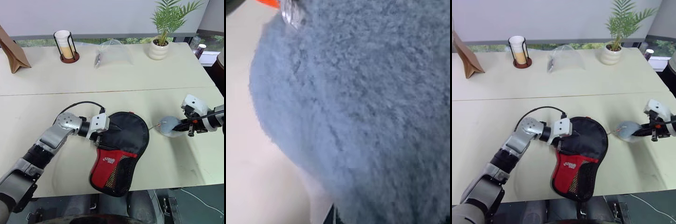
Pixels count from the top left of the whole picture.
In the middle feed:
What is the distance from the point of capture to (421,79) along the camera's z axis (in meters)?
0.067

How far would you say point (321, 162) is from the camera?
0.068m

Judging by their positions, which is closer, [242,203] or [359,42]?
[359,42]

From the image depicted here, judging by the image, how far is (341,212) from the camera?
69mm

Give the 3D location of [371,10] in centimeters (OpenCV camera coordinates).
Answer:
(0.6, -1.7, 7.3)

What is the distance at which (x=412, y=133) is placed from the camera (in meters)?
0.065

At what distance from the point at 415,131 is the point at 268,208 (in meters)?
0.081

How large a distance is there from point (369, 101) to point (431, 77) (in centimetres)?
1.1

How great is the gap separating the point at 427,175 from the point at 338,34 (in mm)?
28

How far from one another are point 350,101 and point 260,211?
3.15 inches

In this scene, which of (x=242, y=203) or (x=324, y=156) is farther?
(x=242, y=203)

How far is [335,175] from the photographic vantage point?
0.220ft

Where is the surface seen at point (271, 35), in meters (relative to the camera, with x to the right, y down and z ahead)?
(-0.012, -0.014, 0.077)

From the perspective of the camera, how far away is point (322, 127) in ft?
0.223

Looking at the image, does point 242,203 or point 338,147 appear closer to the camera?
point 338,147

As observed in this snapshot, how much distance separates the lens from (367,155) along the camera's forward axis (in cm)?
6.5

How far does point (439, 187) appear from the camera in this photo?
0.217ft
